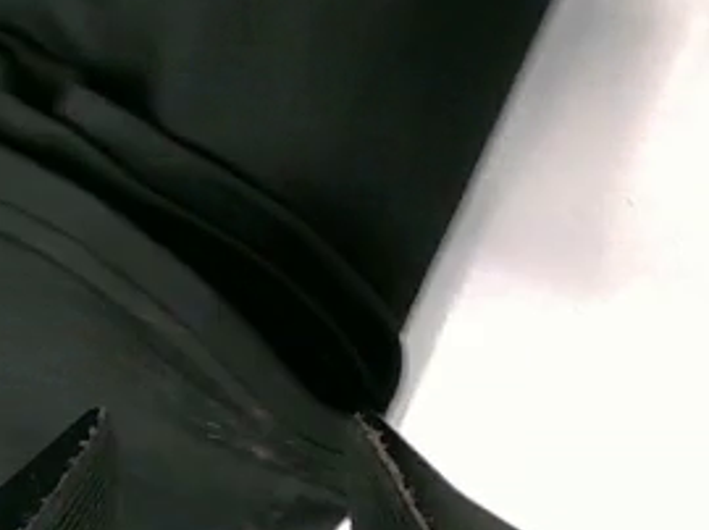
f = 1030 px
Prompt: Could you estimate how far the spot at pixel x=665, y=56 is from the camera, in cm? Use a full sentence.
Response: Measured from the camera, the spot at pixel x=665, y=56 is 16.4 centimetres away.

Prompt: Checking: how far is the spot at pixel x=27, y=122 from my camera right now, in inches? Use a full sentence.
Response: The distance from the camera to the spot at pixel x=27, y=122 is 7.4 inches.

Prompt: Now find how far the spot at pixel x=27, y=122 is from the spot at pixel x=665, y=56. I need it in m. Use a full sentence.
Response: Measured point to point, the spot at pixel x=665, y=56 and the spot at pixel x=27, y=122 are 0.111 metres apart.

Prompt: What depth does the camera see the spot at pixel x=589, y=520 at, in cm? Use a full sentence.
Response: The distance between the lens and the spot at pixel x=589, y=520 is 19.2 centimetres.

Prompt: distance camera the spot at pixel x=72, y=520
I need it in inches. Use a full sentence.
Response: The depth of the spot at pixel x=72, y=520 is 4.2 inches.

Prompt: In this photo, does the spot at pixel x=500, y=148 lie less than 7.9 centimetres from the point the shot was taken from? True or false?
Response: false

